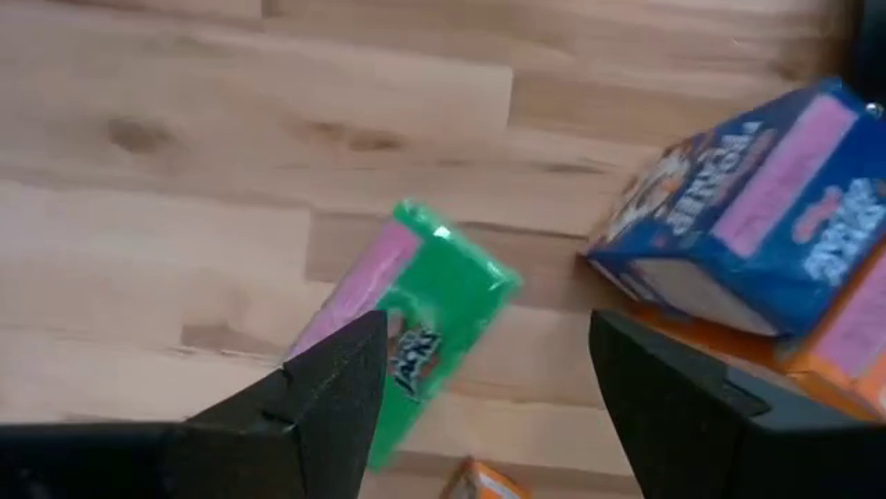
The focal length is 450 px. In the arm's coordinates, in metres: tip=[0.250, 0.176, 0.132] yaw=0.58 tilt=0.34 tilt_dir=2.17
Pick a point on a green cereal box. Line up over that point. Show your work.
Green cereal box: pixel (414, 326)
Spot straight below the gripper: (489, 312)
Gap right in the picture ≈ -0.022 m
Gap up in the picture ≈ -0.004 m
Picture right, in the arm's axes = (cos(yaw), sin(yaw)) = (cos(0.58), sin(0.58)) = (0.836, 0.548)
Picture up, in the arm's axes = (-sin(yaw), cos(yaw)) = (-0.548, 0.836)
Move = gap right × picture right + gap up × picture up = -0.022 × (0.836, 0.548) + (-0.004) × (-0.548, 0.836) = (-0.016, -0.015) m
Goal = tip + move = (0.250, 0.176) + (-0.016, -0.015) = (0.234, 0.161) m
Length of the move = √((-0.016)² + (-0.015)²) = 0.022 m
Lined up before the move (within 0.02 m)? 0.022 ≥ 0.02, so no
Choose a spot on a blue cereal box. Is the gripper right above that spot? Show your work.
Blue cereal box: pixel (756, 208)
Spot straight below the gripper: (489, 312)
Gap right in the picture ≈ 0.078 m
Gap up in the picture ≈ 0.030 m
Picture right, in the arm's axes = (cos(yaw), sin(yaw)) = (cos(0.58), sin(0.58)) = (0.836, 0.548)
Picture up, in the arm's axes = (-sin(yaw), cos(yaw)) = (-0.548, 0.836)
Move = gap right × picture right + gap up × picture up = 0.078 × (0.836, 0.548) + 0.030 × (-0.548, 0.836) = (0.049, 0.068) m
Goal = tip + move = (0.250, 0.176) + (0.049, 0.068) = (0.299, 0.244) m
Length of the move = √(0.049² + 0.068²) = 0.084 m
Lined up (within 0.02 m)? 0.084 ≥ 0.02, so no
